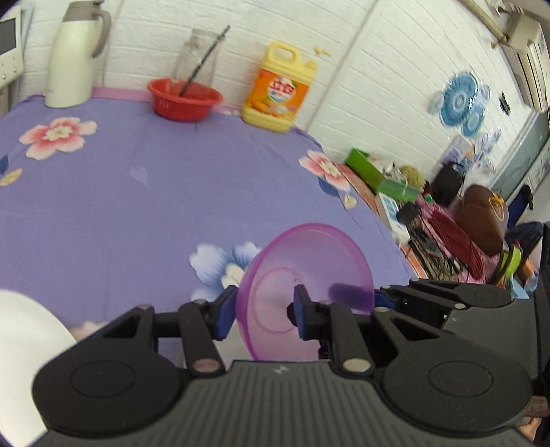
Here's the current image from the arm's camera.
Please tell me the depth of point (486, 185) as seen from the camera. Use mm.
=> 1553 millimetres
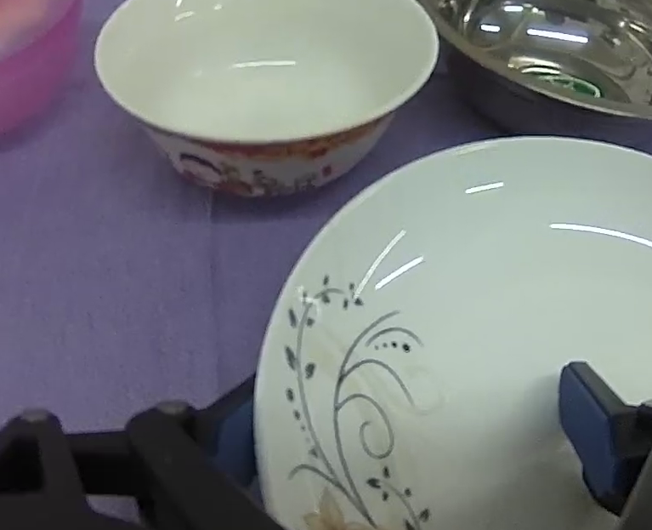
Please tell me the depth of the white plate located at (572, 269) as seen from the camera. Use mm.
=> 177 millimetres
